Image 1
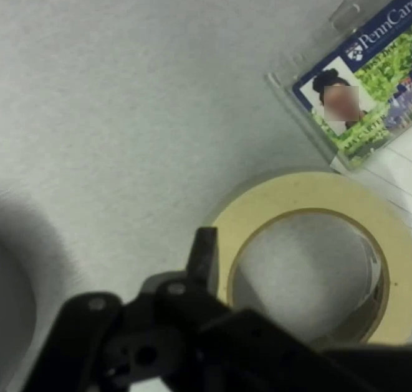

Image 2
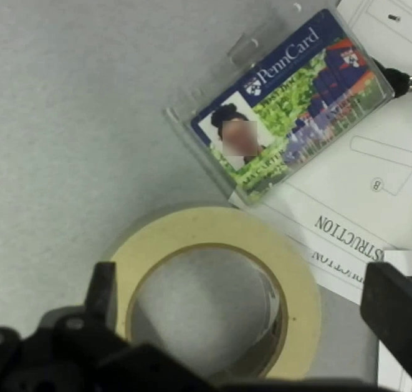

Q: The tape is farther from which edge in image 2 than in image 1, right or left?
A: right
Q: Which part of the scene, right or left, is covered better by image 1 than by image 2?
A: left
